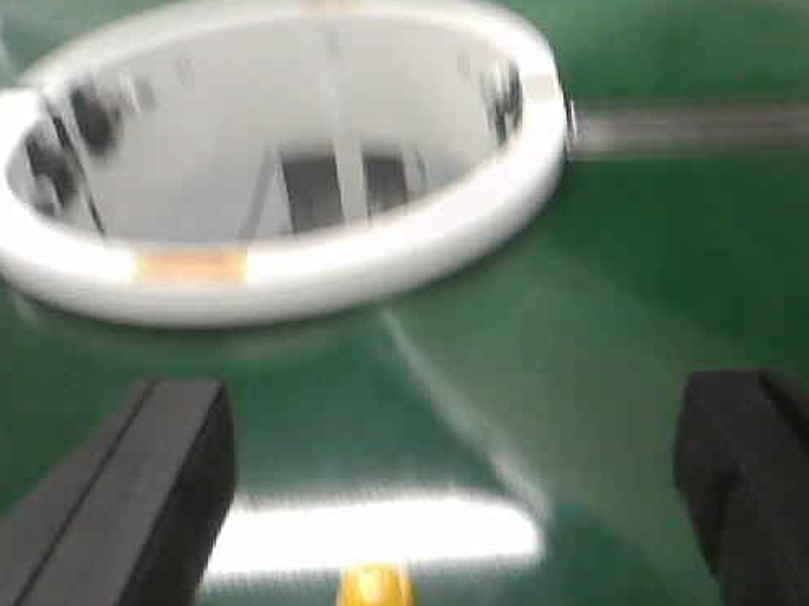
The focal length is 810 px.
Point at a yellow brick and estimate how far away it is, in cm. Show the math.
Pixel: (372, 605)
Edge pixels: (336, 598), (413, 598)
Span in the image = 413 - 336 = 77 px
Actual span ≈ 3.6 cm
Distance from the camera = focal length · actual span / span in the image = 810 · 3.6 / 77 = 37.9 cm
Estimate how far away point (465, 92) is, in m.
1.054
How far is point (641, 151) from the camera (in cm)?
80.1
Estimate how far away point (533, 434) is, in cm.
50.8
